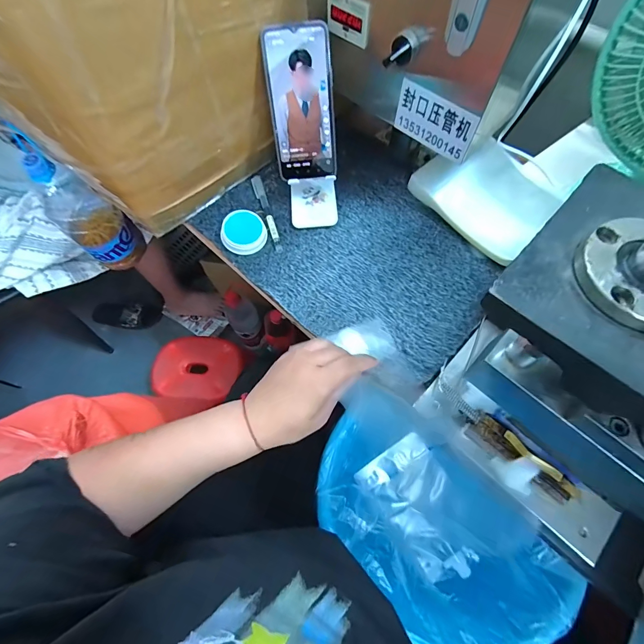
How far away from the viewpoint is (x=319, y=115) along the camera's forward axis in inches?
17.01

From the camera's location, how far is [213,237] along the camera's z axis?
1.659ft

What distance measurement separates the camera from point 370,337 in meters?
0.436

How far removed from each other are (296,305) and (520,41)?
40.6 centimetres

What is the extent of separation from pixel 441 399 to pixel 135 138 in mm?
460

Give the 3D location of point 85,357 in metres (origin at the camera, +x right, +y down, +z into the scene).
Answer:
(-0.749, 0.112, 1.101)

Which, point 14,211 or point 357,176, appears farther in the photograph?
point 14,211

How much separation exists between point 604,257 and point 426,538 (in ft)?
1.733

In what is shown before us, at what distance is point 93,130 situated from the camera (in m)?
0.373

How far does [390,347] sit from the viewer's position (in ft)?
1.403

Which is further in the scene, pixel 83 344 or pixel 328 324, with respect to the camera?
pixel 83 344

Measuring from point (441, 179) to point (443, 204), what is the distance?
0.036 m

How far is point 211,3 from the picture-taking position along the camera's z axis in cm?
34.0

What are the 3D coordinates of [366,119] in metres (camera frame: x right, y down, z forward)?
(0.076, -0.345, 0.592)

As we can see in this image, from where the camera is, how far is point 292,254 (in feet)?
1.601

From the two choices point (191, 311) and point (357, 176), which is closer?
point (357, 176)

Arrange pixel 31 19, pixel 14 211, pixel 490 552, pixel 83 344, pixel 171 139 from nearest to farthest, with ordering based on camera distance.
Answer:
pixel 31 19 < pixel 171 139 < pixel 490 552 < pixel 14 211 < pixel 83 344

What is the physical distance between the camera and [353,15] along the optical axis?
1.241 ft

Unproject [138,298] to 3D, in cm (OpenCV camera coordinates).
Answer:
(-61.9, -8.0, 117.0)

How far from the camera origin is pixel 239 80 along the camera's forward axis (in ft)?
1.346

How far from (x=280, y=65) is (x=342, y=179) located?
0.175 m

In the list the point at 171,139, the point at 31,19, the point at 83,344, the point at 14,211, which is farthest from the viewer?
the point at 83,344

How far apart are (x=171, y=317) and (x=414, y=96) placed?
100.4cm
